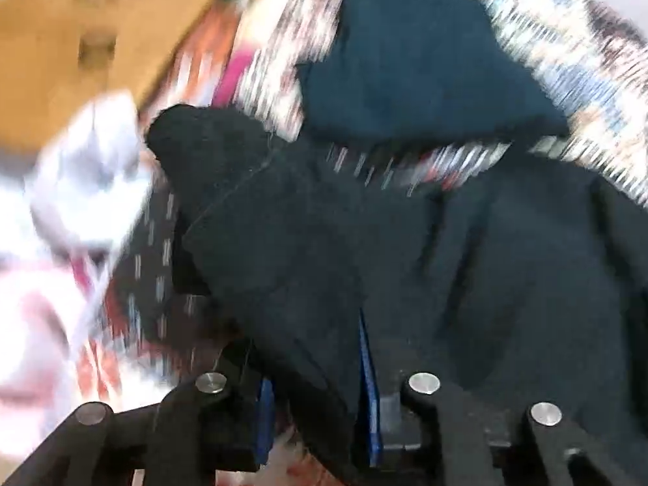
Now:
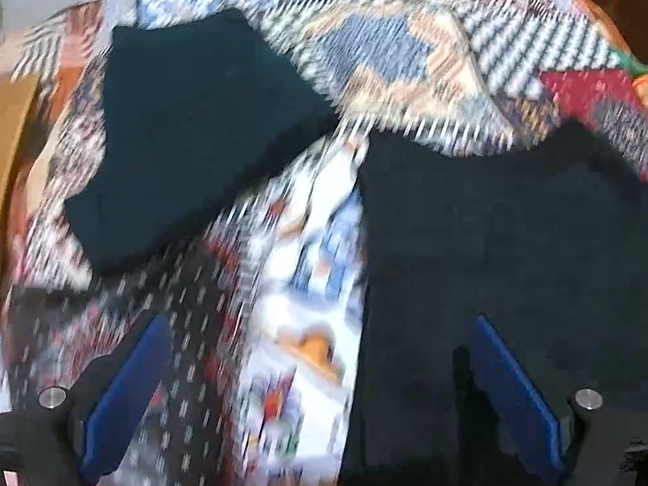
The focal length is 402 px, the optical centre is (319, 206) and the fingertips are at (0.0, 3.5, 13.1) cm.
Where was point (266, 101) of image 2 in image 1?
[505, 86]
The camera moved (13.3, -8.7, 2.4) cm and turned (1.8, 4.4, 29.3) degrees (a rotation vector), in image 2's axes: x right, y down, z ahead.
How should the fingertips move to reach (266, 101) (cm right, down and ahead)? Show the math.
Match in image 1: (505, 86)
Lens distortion: too large to triangulate
Depth by eye ≈ 33.6 cm
Right of the camera ≈ -4.6 cm
Down from the camera ≈ -9.0 cm
From the fingertips = (right, down, depth) - fingertips = (-4.6, -9.0, 33.6) - (0.0, 3.5, 13.1) = (-4.6, -12.5, 20.5) cm
Would closing now pinch that exact spot? no
